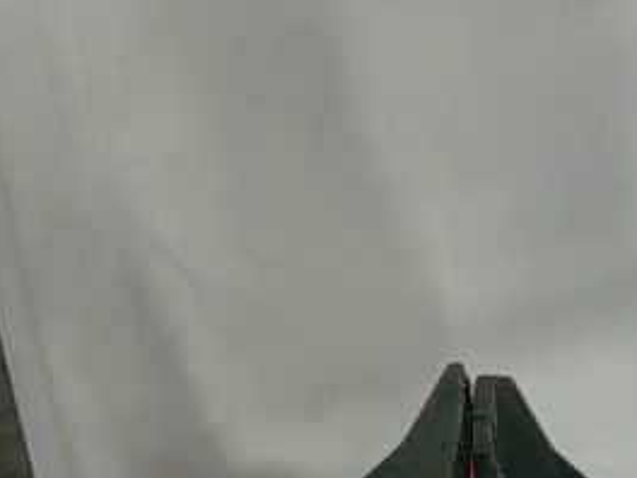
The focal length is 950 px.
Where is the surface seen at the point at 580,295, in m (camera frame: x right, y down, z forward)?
(0.047, 0.010, 0.167)

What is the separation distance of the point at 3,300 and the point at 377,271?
75 millimetres

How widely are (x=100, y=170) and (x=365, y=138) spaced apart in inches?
1.98

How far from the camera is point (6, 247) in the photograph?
0.195 m

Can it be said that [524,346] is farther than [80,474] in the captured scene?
No

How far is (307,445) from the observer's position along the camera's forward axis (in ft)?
0.622

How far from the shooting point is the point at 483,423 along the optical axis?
0.116 m

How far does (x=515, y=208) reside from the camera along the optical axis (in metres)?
0.166

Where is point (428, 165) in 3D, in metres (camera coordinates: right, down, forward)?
(0.020, -0.013, 0.168)

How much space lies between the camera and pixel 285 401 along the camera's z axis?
18.8cm

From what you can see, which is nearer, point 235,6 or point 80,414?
point 235,6

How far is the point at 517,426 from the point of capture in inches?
4.50

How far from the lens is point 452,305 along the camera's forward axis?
174 millimetres

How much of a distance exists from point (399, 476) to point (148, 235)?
0.099 meters

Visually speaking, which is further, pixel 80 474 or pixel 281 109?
pixel 80 474

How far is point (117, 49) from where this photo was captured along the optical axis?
0.178 metres

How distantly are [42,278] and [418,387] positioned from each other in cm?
7.5

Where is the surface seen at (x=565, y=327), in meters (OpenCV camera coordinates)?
(0.045, 0.016, 0.169)

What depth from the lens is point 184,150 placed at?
180 mm

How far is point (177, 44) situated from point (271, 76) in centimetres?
1.7

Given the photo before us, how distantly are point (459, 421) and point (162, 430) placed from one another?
9.4 cm
